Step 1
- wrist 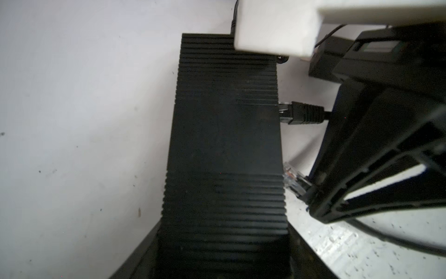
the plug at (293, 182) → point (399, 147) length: 5.4 centimeters
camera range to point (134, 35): 22.1 centimeters
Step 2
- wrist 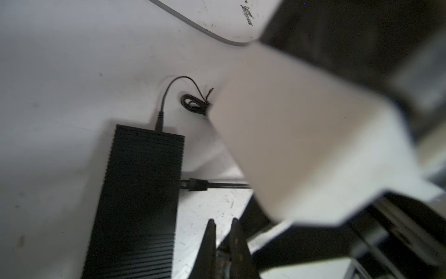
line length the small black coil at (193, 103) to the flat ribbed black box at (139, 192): 12.1 centimeters
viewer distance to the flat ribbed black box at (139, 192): 14.1 centimeters
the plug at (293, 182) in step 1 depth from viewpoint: 10.6 centimeters
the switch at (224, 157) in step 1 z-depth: 8.8 centimeters
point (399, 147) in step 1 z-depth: 6.5 centimeters
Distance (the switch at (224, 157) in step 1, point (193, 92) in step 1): 4.1 centimeters
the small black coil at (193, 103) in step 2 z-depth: 21.5 centimeters
